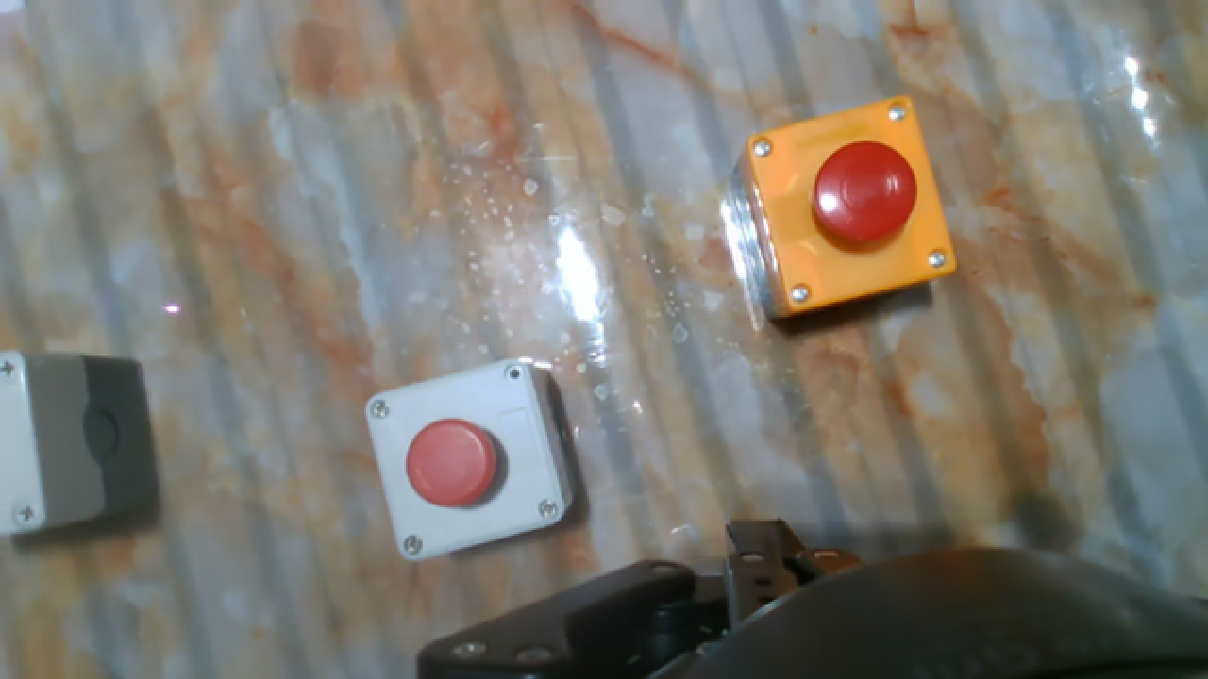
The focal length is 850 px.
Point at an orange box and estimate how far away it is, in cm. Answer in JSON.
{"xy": [837, 215], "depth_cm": 34.1}
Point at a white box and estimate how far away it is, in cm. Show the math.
Pixel: (497, 397)
Opposite edges: (383, 480), (561, 435)
Span in pixels = √((561 − 383)² + (480 − 435)²) = 184 px
True span ≈ 7.6 cm
Distance = focal length × true span ÷ span in pixels = 850 × 7.6 ÷ 184 = 35.1 cm
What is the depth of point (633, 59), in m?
0.43
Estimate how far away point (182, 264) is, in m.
0.43
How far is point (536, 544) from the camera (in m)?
0.42
